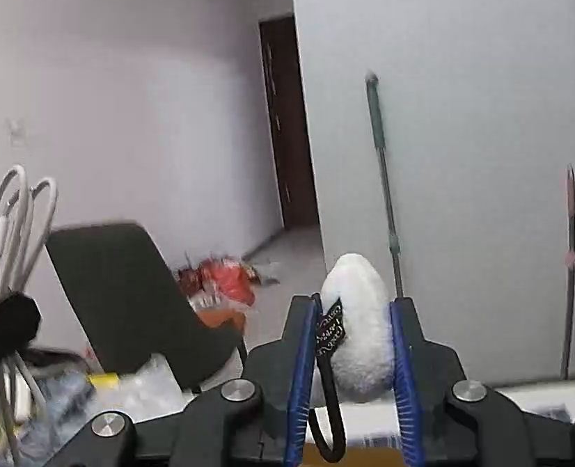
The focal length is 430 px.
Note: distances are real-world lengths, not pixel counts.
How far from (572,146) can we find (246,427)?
1372mm

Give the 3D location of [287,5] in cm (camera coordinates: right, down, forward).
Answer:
(-5.7, -223.0, 379.2)

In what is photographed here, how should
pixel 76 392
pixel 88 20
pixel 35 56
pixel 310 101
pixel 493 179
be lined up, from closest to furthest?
1. pixel 76 392
2. pixel 493 179
3. pixel 310 101
4. pixel 35 56
5. pixel 88 20

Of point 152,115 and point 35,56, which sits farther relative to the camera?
point 152,115

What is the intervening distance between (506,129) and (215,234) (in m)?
2.419

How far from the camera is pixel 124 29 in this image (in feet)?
7.299

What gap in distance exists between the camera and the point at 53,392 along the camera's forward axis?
49.8 cm

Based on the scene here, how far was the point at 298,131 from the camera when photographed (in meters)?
4.094

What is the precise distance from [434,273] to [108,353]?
1.027 metres

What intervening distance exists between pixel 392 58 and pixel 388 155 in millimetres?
310

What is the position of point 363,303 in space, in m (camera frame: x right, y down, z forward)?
(0.021, 0.019, 0.115)

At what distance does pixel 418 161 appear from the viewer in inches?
50.40

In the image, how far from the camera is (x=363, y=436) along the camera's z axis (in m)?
0.427

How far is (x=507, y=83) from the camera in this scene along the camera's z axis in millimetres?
1115

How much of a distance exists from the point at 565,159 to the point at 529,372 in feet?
2.525

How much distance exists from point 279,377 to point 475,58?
1.313 metres

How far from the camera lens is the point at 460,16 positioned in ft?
3.649

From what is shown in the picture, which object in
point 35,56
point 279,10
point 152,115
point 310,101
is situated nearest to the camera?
point 310,101

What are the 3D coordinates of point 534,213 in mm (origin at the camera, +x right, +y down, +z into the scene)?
(770, -53, 1184)

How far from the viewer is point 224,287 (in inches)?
96.94

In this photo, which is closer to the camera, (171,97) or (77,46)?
(77,46)

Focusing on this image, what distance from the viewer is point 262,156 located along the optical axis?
4021 millimetres

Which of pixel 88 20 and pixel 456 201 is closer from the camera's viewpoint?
pixel 456 201
